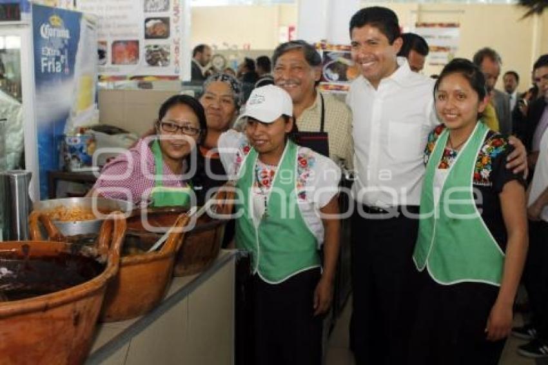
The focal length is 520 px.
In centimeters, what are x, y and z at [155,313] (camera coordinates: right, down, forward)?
(-28, 30, 122)

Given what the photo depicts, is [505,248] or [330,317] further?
[330,317]

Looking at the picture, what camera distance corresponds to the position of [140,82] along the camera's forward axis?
380cm

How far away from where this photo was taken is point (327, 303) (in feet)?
6.38

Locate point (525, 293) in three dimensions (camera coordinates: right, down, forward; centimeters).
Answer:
(189, 83, 394)

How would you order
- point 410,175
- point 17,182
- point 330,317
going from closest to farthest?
1. point 17,182
2. point 410,175
3. point 330,317

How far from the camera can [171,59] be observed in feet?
12.0

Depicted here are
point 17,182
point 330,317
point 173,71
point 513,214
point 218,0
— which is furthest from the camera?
point 218,0

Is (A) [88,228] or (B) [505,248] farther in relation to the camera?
(B) [505,248]

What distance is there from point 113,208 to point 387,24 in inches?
53.3

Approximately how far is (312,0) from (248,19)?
411 inches

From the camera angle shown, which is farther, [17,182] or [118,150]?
[118,150]

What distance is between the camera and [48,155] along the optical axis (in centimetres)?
317

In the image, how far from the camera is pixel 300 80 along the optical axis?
225 centimetres

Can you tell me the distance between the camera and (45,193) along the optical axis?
10.6 ft

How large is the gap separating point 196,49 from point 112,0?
3421 mm

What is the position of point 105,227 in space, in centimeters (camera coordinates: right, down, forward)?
(-34, 9, 107)

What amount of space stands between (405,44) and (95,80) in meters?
2.16

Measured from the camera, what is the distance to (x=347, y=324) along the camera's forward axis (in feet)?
10.9

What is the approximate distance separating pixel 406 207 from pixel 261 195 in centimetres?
70

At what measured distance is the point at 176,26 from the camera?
142 inches

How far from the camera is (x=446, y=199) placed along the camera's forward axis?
1.84m

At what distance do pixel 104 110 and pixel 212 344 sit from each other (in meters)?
2.64
